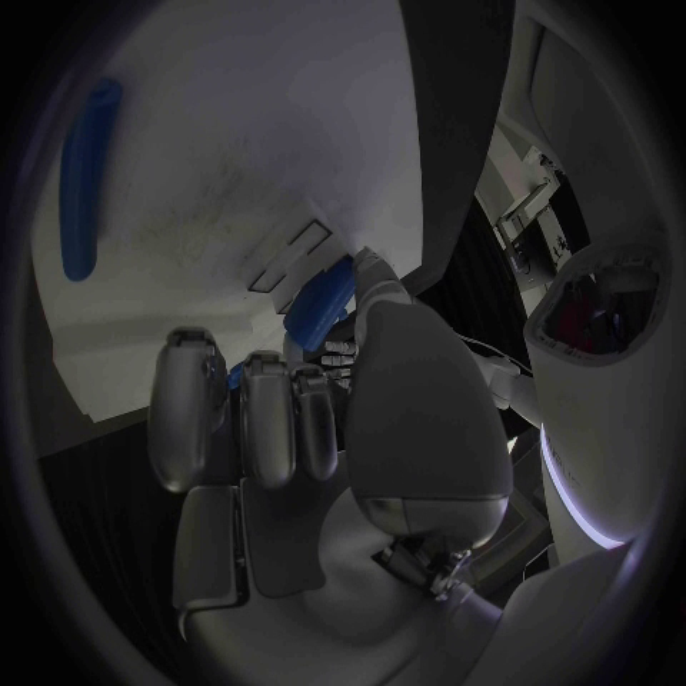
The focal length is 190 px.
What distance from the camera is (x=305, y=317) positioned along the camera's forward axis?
0.134 metres

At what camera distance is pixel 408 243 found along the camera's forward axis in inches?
8.27

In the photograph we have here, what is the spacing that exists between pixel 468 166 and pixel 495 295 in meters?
1.268

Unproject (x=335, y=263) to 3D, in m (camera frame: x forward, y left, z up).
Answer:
(0.127, 0.002, 0.043)

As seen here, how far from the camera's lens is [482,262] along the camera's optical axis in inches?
39.71

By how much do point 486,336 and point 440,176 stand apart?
127.1 centimetres

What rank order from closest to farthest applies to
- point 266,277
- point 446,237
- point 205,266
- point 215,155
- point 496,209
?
1. point 215,155
2. point 205,266
3. point 266,277
4. point 446,237
5. point 496,209

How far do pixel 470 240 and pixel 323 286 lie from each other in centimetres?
135.2

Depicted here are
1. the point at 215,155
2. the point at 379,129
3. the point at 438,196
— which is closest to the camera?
the point at 215,155

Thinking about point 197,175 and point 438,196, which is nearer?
point 197,175

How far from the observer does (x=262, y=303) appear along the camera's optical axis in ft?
0.538

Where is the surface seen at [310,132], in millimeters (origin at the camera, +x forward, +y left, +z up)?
(61, 11, 70)

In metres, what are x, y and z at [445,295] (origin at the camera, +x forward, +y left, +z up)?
(1.123, -0.695, 0.247)

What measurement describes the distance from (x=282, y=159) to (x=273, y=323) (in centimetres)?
16.2

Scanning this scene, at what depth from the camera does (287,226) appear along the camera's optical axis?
9.7cm

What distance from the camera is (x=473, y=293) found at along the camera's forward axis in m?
1.051

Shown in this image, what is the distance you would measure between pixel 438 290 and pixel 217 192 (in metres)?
1.300

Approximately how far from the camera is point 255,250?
10.7 centimetres

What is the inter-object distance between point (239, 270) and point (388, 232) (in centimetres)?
13.1

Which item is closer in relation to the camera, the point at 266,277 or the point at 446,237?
the point at 266,277

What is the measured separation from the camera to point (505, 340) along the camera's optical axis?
982 mm

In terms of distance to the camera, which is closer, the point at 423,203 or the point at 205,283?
the point at 205,283

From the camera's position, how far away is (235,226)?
8.4cm
